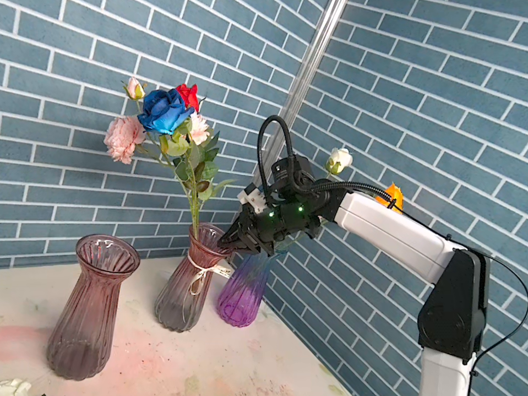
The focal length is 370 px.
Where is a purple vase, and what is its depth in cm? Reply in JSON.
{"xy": [242, 292], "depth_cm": 87.4}
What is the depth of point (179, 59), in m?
0.793
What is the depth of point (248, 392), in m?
0.750
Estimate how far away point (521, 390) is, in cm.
70.8
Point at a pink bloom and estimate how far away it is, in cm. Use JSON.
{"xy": [125, 134], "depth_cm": 66.0}
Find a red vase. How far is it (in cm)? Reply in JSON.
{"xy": [180, 301], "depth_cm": 77.4}
